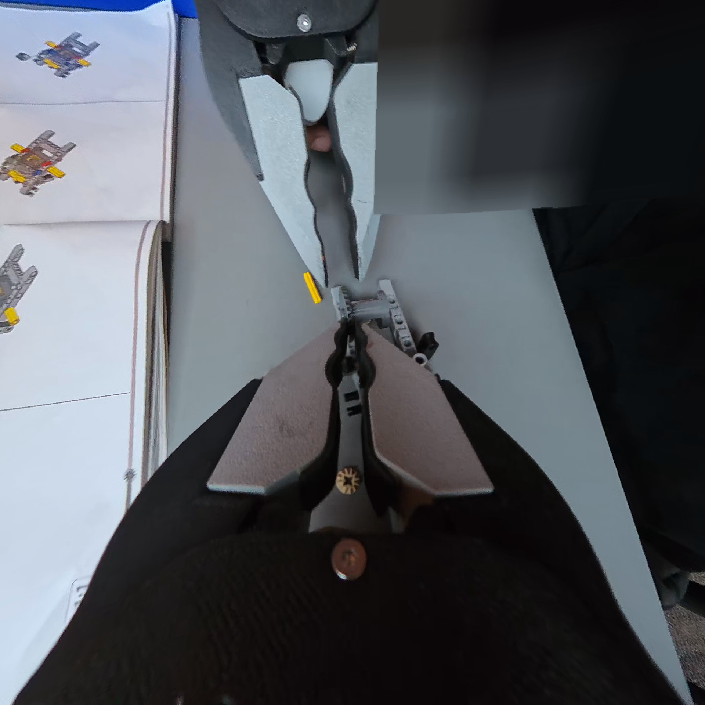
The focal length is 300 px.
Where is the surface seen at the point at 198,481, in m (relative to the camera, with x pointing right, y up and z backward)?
(-0.034, -0.029, -0.066)

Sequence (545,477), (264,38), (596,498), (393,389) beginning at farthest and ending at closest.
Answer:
(596,498) → (264,38) → (393,389) → (545,477)

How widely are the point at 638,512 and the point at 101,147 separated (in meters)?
0.45

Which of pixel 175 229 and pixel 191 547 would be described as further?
pixel 175 229

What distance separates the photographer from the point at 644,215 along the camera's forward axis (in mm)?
174

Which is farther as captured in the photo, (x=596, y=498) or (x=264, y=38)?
(x=596, y=498)

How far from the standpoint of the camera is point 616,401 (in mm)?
183

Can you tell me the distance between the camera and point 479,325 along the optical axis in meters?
0.20

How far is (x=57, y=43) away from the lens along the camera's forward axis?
0.846ft

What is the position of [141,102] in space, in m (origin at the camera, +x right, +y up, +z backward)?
(-0.172, 0.204, -0.241)

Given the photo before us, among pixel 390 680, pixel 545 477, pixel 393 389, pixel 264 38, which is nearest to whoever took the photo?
pixel 390 680

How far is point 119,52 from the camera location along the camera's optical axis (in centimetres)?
26.1

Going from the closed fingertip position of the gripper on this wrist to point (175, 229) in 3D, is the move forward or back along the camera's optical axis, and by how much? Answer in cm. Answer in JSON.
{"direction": "forward", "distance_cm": 5.5}

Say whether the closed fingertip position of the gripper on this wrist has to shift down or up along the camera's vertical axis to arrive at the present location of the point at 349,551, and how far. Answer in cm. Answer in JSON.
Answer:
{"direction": "down", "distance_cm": 5.0}

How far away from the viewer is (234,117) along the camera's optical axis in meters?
0.14

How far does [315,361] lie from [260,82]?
0.435 ft

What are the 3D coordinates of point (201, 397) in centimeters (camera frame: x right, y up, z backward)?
(-8.6, -2.6, -16.9)

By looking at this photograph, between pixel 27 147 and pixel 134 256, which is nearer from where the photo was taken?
pixel 134 256

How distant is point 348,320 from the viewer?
149 millimetres

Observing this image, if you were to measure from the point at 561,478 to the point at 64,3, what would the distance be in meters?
0.57

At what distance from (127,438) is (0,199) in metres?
0.20

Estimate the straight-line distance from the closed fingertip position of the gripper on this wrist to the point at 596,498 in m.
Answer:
0.17

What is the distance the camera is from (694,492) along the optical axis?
160mm

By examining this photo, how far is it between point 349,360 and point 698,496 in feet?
0.66

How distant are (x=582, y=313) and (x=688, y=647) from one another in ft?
3.70

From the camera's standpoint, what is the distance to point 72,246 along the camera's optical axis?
179 millimetres

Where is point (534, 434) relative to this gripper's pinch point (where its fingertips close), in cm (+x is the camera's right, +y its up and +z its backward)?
(10.9, -6.4, -2.5)
